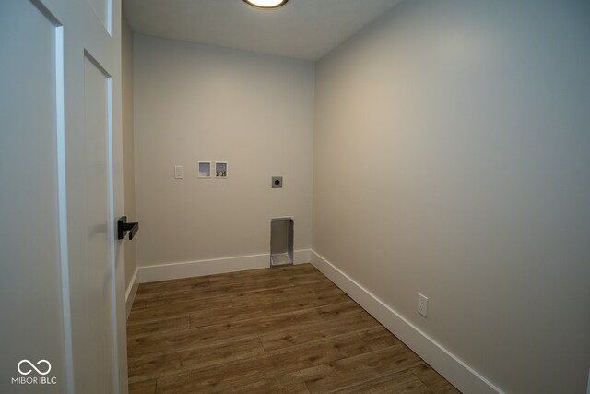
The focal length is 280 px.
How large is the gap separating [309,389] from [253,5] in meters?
2.55

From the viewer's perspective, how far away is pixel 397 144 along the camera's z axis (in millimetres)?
2012

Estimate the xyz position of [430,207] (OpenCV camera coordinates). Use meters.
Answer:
(0.86, 0.06, 1.75)

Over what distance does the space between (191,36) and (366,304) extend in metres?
2.90

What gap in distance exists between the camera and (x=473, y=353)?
1493 mm

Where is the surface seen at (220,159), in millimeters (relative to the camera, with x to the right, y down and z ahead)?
(-788, -402, 2949)

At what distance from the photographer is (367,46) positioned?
7.60 feet

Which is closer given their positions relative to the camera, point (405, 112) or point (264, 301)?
point (405, 112)

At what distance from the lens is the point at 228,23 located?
2350mm

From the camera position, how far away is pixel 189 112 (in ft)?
9.14

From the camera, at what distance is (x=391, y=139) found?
2.07 metres

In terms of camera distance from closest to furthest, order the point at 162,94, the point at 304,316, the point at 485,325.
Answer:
the point at 485,325
the point at 304,316
the point at 162,94

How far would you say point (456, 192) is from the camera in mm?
1576

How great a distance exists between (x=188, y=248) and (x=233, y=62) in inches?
78.9

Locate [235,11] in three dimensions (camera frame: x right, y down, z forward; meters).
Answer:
(-0.46, -1.44, 2.16)

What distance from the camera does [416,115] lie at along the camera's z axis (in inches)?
72.4

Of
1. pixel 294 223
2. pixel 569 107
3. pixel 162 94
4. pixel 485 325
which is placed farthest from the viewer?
pixel 294 223

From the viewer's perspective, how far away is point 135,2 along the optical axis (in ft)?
6.73

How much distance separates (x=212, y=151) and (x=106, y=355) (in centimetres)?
226

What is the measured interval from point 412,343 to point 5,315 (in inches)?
81.8

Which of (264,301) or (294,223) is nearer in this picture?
(264,301)

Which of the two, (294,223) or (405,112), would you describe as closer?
(405,112)

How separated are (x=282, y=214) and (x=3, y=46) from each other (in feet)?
9.44
